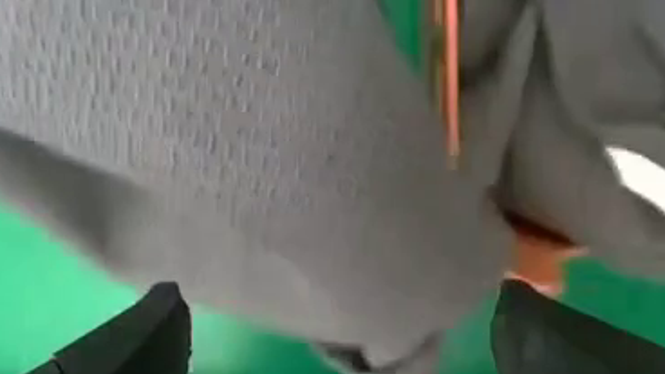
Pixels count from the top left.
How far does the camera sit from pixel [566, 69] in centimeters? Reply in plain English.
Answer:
Seen from the camera, pixel [566, 69] lies at a depth of 21.1 cm.
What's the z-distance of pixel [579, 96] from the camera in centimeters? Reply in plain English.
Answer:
The camera is separated from pixel [579, 96] by 21.4 cm.
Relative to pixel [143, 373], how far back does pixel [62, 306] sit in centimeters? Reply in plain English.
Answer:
Relative to pixel [143, 373], pixel [62, 306] is further back by 25.1 cm.
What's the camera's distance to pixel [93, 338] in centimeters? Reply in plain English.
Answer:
Along the camera's viewing axis, pixel [93, 338] is 7.7 cm out.
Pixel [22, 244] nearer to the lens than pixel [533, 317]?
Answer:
No
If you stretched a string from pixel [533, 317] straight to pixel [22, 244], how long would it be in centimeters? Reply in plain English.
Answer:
The estimated distance from pixel [22, 244] to pixel [533, 317] is 30.8 cm.
